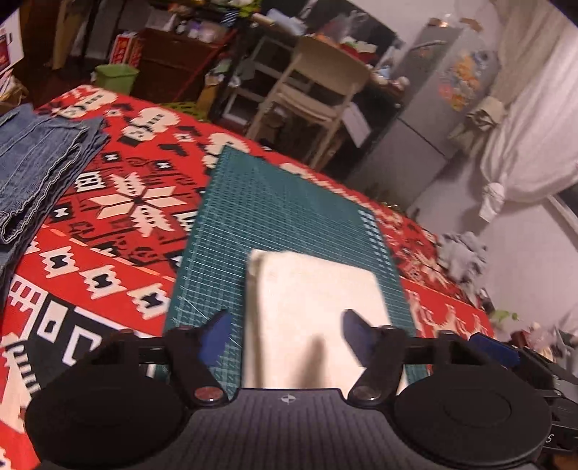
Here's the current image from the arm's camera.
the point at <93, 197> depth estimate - 21 cm
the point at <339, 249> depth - 36 cm
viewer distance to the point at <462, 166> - 147 cm
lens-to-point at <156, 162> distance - 29 cm
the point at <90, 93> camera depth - 31 cm
